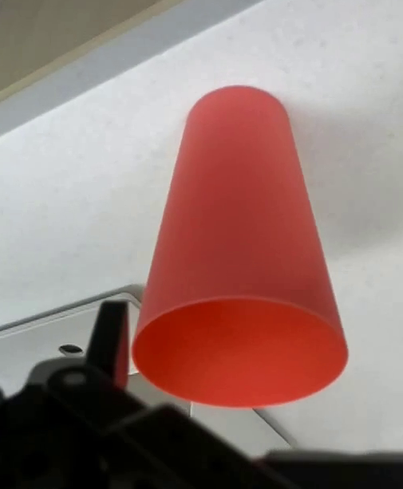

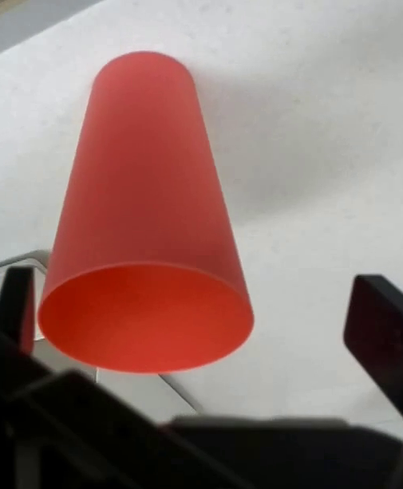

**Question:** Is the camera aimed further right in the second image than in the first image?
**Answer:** Yes.

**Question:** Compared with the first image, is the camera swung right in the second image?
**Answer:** Yes.

